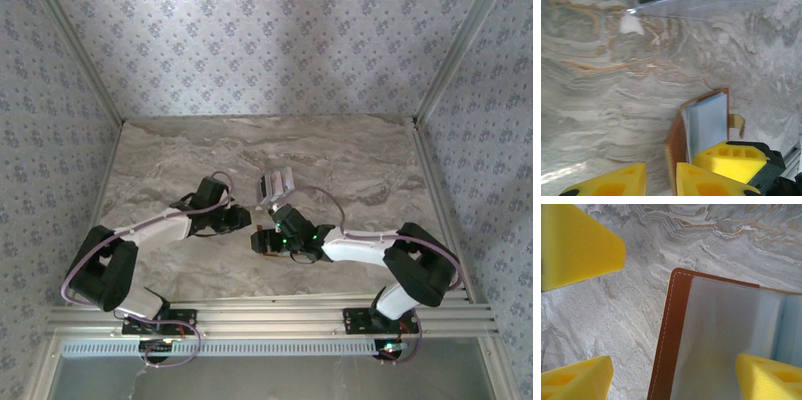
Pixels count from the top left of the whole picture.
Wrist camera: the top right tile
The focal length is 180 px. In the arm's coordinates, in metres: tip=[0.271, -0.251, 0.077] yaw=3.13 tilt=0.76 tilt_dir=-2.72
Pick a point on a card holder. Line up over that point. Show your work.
Card holder: at (706, 121)
Spot straight below the gripper: (607, 139)
Gap right in the image ~ 0.109 m
Gap up in the image ~ 0.000 m
Image right, in the arm's axes = (cos(yaw), sin(yaw)) = (cos(3.13), sin(3.13)) = (-1.000, 0.012)
Image up, in the arm's axes = (-sin(yaw), cos(yaw)) = (-0.012, -1.000)
Move = gap right * image right + gap up * image up = 0.109 * (-1.000, 0.012) + 0.000 * (-0.012, -1.000) = (-0.109, 0.001) m
Goal = tip + move = (0.271, -0.251) + (-0.109, 0.001) = (0.162, -0.250) m
Length of the move = sqrt((-0.109)**2 + 0.001**2) = 0.109 m
Lined up to begin with (within 0.02 m)? 0.109 >= 0.02, so no
